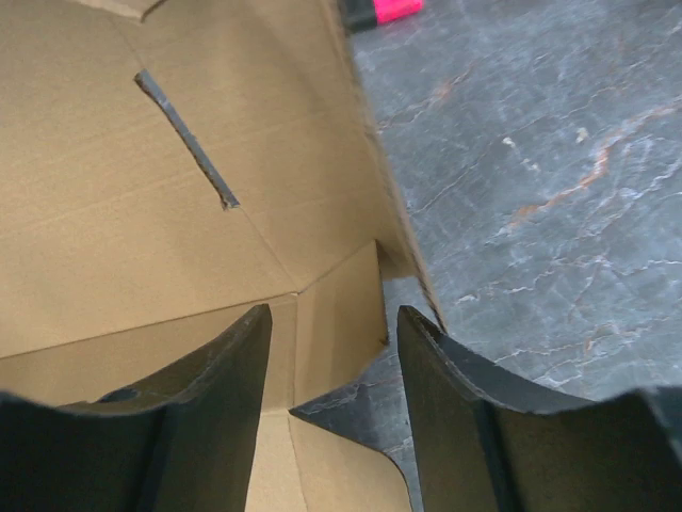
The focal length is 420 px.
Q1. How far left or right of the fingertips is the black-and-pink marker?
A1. right: 21 mm

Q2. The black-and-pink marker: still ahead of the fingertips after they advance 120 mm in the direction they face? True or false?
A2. true

